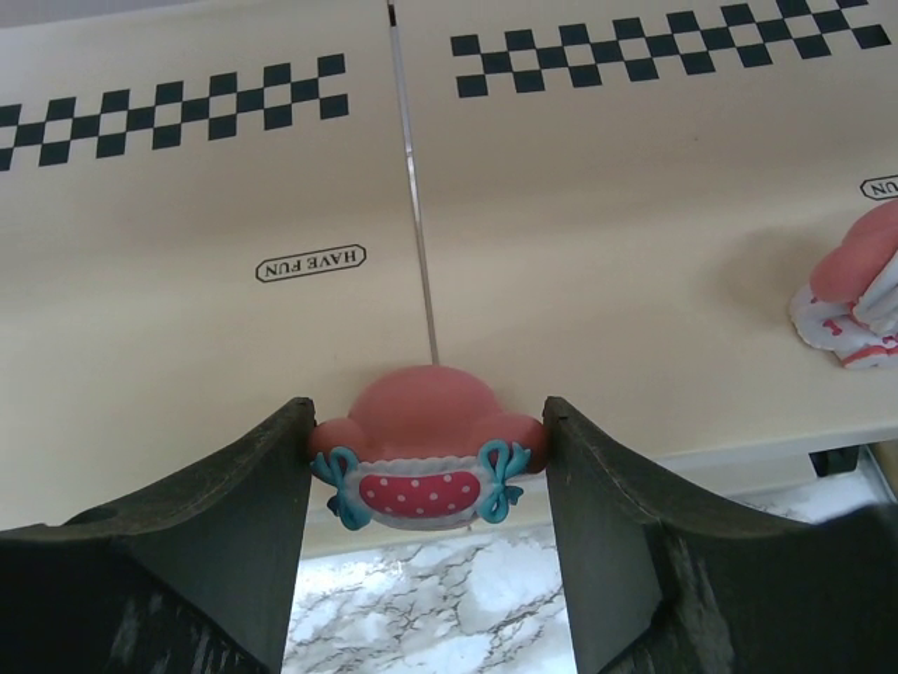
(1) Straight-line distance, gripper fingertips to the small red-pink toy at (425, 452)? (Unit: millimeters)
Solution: 22mm
